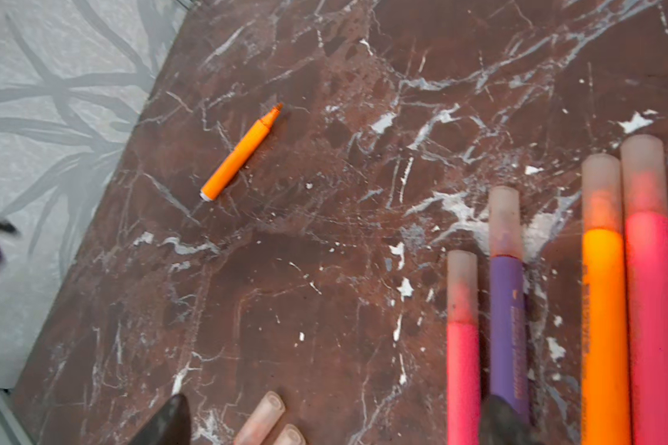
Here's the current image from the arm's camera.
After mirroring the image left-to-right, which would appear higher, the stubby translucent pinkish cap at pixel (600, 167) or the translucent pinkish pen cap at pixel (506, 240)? The stubby translucent pinkish cap
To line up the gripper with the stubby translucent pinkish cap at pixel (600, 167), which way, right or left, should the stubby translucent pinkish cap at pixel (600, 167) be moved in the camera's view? Left
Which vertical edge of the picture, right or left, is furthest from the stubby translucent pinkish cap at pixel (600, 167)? Left
